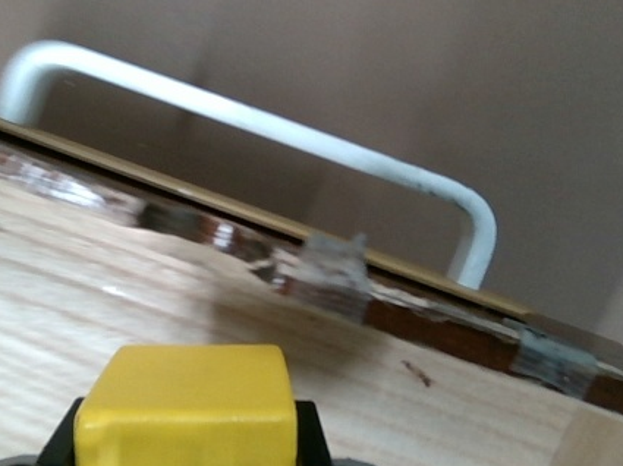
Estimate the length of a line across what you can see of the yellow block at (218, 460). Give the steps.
Physical span ≈ 4.7 cm
Endpoints: (76, 460), (295, 460)
Span in the image = 295 - 76 = 219 px
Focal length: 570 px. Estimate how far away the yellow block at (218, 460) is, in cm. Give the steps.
Depth = focal length × physical span / span in the image = 570 × 4.7 / 219 = 12.2 cm
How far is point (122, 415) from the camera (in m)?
0.121
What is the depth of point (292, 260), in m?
0.153
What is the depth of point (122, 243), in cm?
22.0
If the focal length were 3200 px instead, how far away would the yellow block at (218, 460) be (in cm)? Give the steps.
Depth = focal length × physical span / span in the image = 3200 × 4.7 / 219 = 68.7 cm
